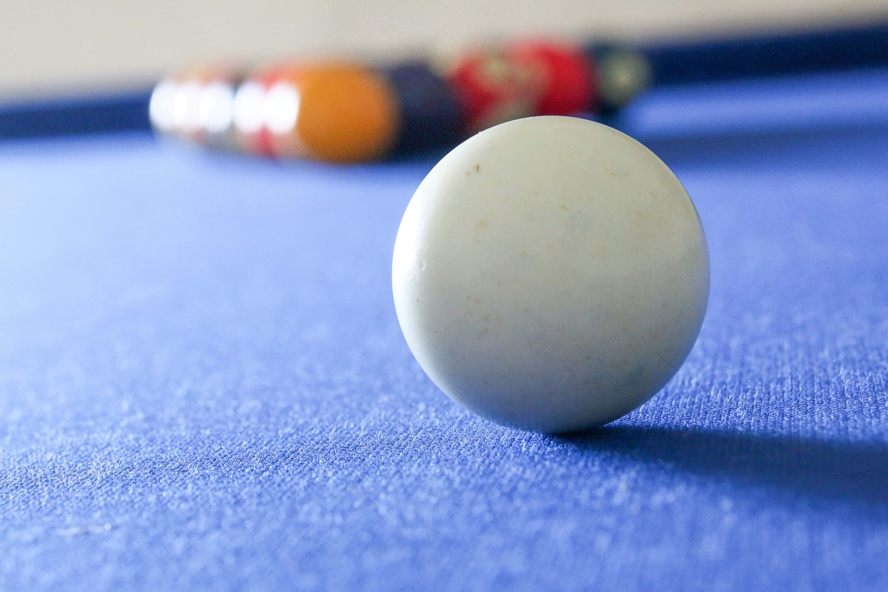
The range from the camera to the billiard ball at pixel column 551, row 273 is 266mm.
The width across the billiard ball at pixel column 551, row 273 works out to 57mm.
